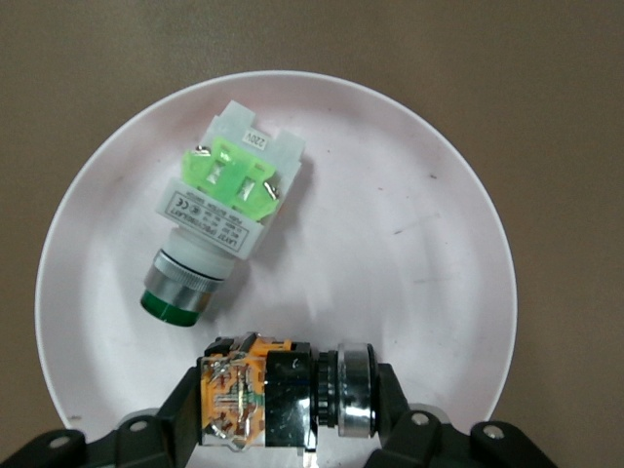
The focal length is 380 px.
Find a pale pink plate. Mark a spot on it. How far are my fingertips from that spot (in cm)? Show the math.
Where the fingertips would meet: pixel (291, 381), depth ~ 16.4 cm
Pale pink plate: pixel (419, 205), depth ~ 16.1 cm
Ahead = object depth - fingertip depth = 16.1 - 16.4 = -0.3 cm
Right of the fingertips ~ 5.5 cm
Down from the fingertips ~ -7.6 cm
Total distance = sqrt(ahead**2 + right**2 + down**2) = sqrt((-0.3)**2 + 5.5**2 + (-7.6)**2) = 9.4 cm
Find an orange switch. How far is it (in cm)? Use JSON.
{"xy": [255, 393], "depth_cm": 13.4}
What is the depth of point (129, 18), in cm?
15.7
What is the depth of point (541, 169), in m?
0.164
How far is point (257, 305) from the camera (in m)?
0.162
